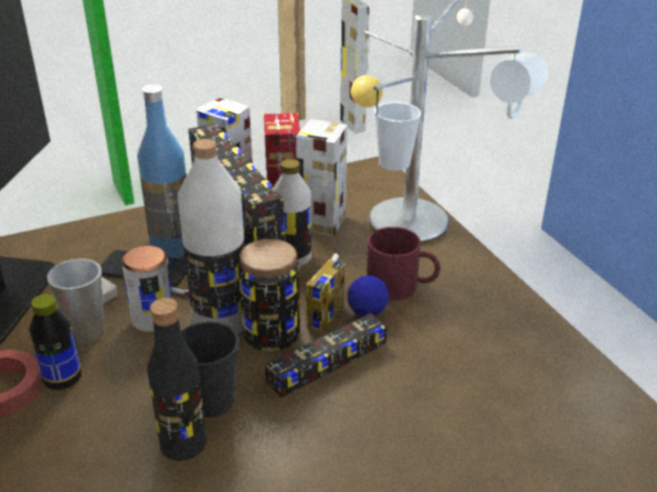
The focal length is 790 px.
- depth reading for the box near <324, 172> (millimeters): 1402
- the cup near <81, 298> z distance from camera (millimeters): 1172
- farther target (the point at <519, 263>, the point at <409, 435>): point at <519, 263>
- the point at <272, 332> observed depth (millimeters): 1183
